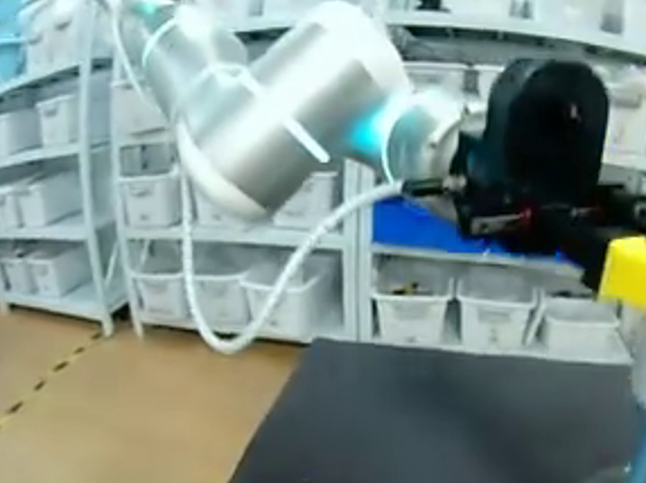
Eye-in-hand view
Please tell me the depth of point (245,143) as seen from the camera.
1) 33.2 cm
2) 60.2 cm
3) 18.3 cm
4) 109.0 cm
1) 33.2 cm
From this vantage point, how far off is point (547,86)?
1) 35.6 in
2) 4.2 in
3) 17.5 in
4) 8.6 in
4) 8.6 in
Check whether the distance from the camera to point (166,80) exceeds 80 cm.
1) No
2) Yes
1) No
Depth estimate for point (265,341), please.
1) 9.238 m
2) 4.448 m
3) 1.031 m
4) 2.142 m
4) 2.142 m
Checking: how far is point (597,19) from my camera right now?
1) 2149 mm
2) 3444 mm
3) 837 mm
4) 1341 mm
4) 1341 mm
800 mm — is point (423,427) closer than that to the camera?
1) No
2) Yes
2) Yes
